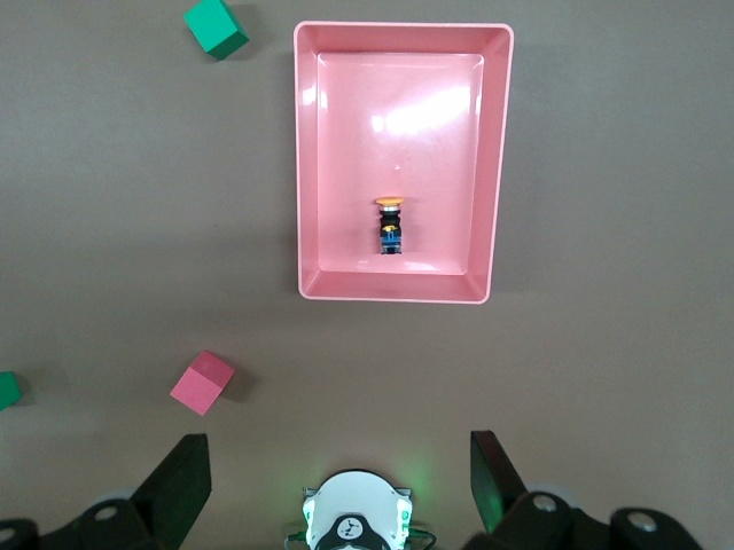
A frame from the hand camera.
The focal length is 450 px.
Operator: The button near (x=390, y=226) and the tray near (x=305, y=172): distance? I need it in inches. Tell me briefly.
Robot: The 3D distance between the button near (x=390, y=226) and the tray near (x=305, y=172) comes to 5.2 inches.
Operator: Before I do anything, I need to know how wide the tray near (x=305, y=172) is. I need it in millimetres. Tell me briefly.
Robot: To fit around the tray near (x=305, y=172), the fingers should spread 247 millimetres.
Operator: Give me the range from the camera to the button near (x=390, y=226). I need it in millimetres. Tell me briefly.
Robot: In this image, the depth of the button near (x=390, y=226) is roughly 597 millimetres.
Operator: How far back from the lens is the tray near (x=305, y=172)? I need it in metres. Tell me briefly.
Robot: Relative to the camera, the tray near (x=305, y=172) sits at a depth of 0.571 metres.
